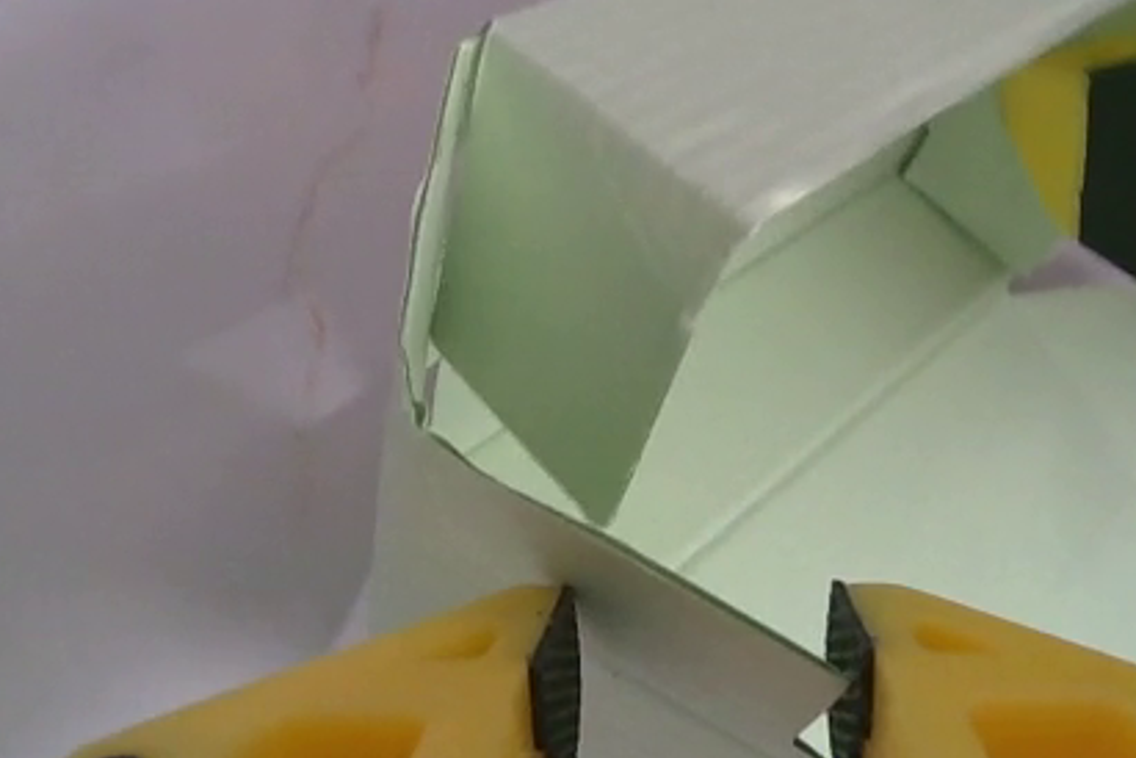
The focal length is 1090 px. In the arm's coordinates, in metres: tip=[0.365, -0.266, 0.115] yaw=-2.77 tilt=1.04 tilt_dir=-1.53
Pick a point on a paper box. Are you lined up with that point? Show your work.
Paper box: pixel (731, 222)
Spot straight below the gripper: (705, 638)
Gap right in the picture ~ -0.005 m (measured parallel to the ground, though from here the point appears right of the landing spot)
Gap up in the picture ~ 0.032 m
Picture right, in the arm's axes = (cos(yaw), sin(yaw)) = (cos(-2.77), sin(-2.77)) = (-0.932, -0.363)
Picture up, in the arm's axes = (-sin(yaw), cos(yaw)) = (0.363, -0.932)
Move = gap right * picture right + gap up * picture up = -0.005 * (-0.932, -0.363) + 0.032 * (0.363, -0.932) = (0.016, -0.028) m
Target = tip + move = (0.365, -0.266) + (0.016, -0.028) = (0.381, -0.294) m
Distance to move = sqrt(0.016**2 + (-0.028)**2) = 0.032 m
Lined up (within 0.02 m)? 0.032 >= 0.02, so no
